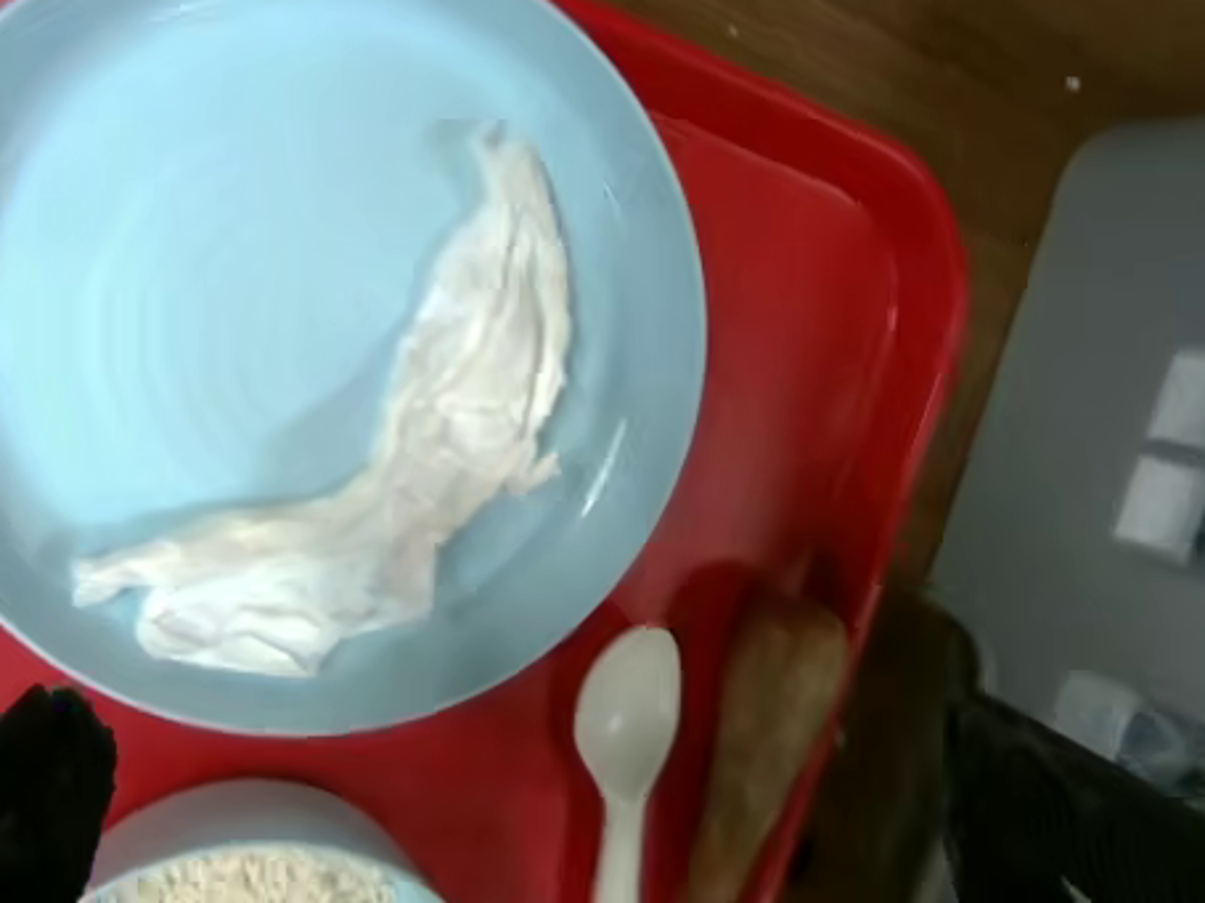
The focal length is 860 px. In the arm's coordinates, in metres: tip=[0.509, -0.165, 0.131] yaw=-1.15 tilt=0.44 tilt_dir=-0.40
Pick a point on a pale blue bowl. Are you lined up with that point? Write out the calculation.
Pale blue bowl: pixel (176, 197)
Going straight down, the gripper lands at: (346, 484)
Offset right in the image ~ -0.037 m
Offset up in the image ~ 0.069 m
Image right, in the arm's axes = (cos(yaw), sin(yaw)) = (cos(-1.15), sin(-1.15)) = (0.408, -0.913)
Image up, in the arm's axes = (-sin(yaw), cos(yaw)) = (0.913, 0.408)
Move = offset right * image right + offset up * image up = -0.037 * (0.408, -0.913) + 0.069 * (0.913, 0.408) = (0.048, 0.062) m
Target = tip + move = (0.509, -0.165) + (0.048, 0.062) = (0.557, -0.103) m
Length of the move = sqrt(0.048**2 + 0.062**2) = 0.078 m
Lined up (within 0.02 m)? 0.078 >= 0.02, so no
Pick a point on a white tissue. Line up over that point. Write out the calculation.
White tissue: pixel (274, 581)
Going straight down, the gripper lands at: (346, 484)
Offset right in the image ~ -0.018 m
Offset up in the image ~ -0.023 m
Image right, in the arm's axes = (cos(yaw), sin(yaw)) = (cos(-1.15), sin(-1.15)) = (0.408, -0.913)
Image up, in the arm's axes = (-sin(yaw), cos(yaw)) = (0.913, 0.408)
Move = offset right * image right + offset up * image up = -0.018 * (0.408, -0.913) + (-0.023) * (0.913, 0.408) = (-0.028, 0.007) m
Target = tip + move = (0.509, -0.165) + (-0.028, 0.007) = (0.481, -0.158) m
Length of the move = sqrt((-0.028)**2 + 0.007**2) = 0.029 m
Lined up to begin with (within 0.02 m)? 0.029 >= 0.02, so no
